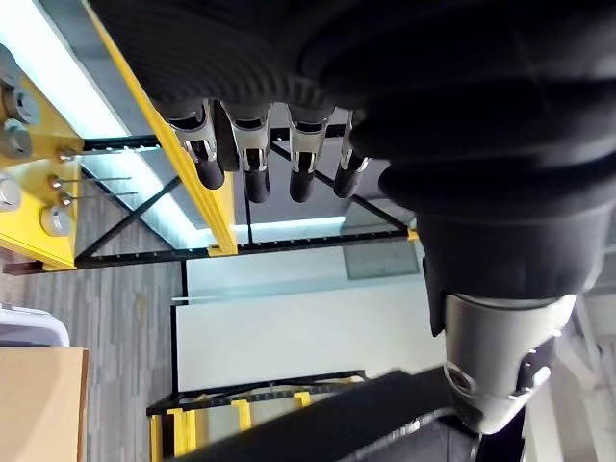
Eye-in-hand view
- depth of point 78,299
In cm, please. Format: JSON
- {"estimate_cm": 119.6}
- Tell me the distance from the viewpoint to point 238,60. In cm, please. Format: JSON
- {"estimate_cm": 6.9}
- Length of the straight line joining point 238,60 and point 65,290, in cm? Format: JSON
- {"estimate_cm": 144.1}
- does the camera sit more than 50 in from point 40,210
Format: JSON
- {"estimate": false}
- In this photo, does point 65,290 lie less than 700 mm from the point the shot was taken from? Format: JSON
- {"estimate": false}
